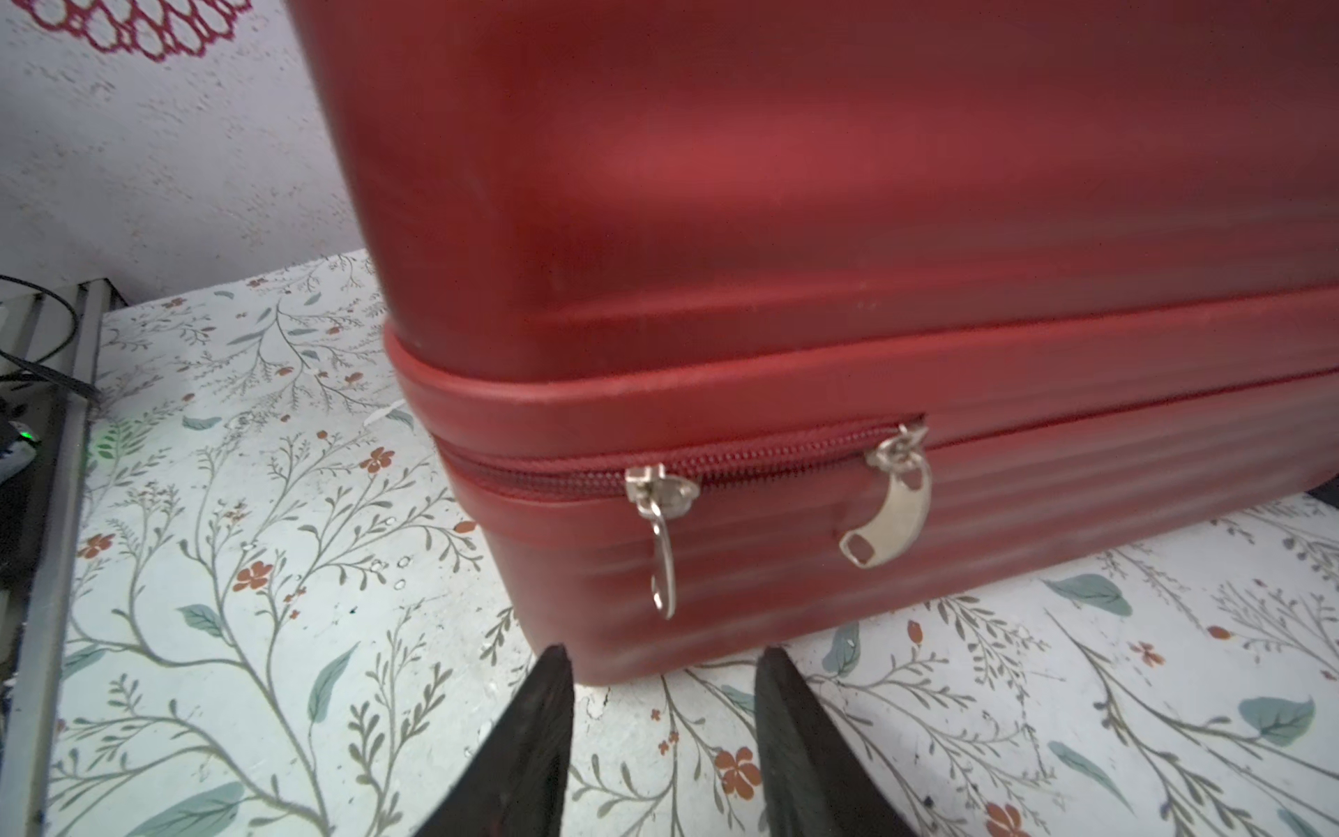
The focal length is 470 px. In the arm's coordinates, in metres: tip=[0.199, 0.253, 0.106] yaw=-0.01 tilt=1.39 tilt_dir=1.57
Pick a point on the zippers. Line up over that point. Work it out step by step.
Zippers: pixel (733, 464)
Going straight down, the gripper lands at: (675, 834)
Error right in the image ≈ 0.015 m
Error up in the image ≈ 0.024 m
Image right, in the arm's axes = (cos(yaw), sin(yaw)) = (cos(-0.01), sin(-0.01)) = (1.000, -0.010)
Image up, in the arm's axes = (-sin(yaw), cos(yaw)) = (0.010, 1.000)
Move = error right × image right + error up × image up = 0.015 × (1.000, -0.010) + 0.024 × (0.010, 1.000) = (0.015, 0.024) m
Target = tip + move = (0.199, 0.253) + (0.015, 0.024) = (0.214, 0.277) m
Length of the move = √(0.015² + 0.024²) = 0.028 m
Lined up to begin with (within 0.02 m)? 0.028 ≥ 0.02, so no
